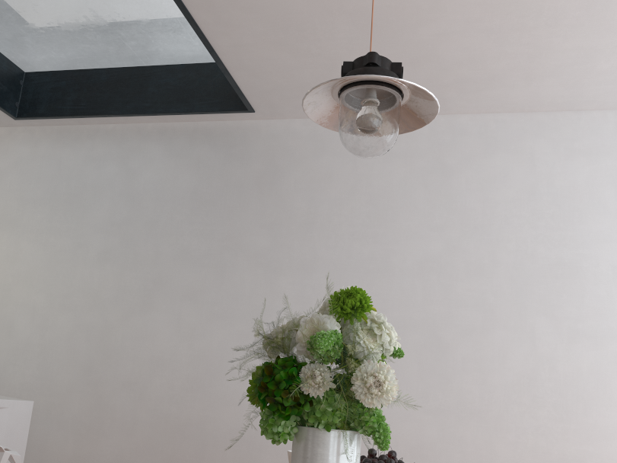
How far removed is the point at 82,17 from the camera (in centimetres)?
347

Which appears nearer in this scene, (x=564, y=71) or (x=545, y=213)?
(x=564, y=71)

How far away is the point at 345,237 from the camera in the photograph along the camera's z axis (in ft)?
11.6

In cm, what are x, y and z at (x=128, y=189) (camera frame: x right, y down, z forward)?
(-104, -25, 389)

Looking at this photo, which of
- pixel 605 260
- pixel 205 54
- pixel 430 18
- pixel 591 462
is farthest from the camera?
pixel 205 54

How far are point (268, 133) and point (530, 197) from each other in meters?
1.44

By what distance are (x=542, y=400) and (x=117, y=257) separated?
7.68 feet

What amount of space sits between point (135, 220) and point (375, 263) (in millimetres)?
1400

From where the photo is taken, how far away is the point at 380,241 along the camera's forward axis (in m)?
3.48

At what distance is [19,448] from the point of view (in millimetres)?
3020

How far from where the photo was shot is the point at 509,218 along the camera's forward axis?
133 inches

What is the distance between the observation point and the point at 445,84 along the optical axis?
3273 millimetres

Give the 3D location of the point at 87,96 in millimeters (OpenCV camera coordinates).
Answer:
(-1304, -798, 3961)

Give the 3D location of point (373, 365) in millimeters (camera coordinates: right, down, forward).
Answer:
(113, 235, 1186)

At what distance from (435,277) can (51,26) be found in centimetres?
241

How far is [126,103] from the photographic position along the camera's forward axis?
3.89 meters

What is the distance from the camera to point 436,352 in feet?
10.7

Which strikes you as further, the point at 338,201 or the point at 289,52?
the point at 338,201

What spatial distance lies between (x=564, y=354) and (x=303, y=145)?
1.70 m

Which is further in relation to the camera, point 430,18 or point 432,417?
point 432,417

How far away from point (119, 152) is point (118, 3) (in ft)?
3.07

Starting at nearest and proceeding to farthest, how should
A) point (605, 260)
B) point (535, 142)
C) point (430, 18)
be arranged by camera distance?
point (430, 18), point (605, 260), point (535, 142)

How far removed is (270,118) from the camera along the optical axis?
3.80m
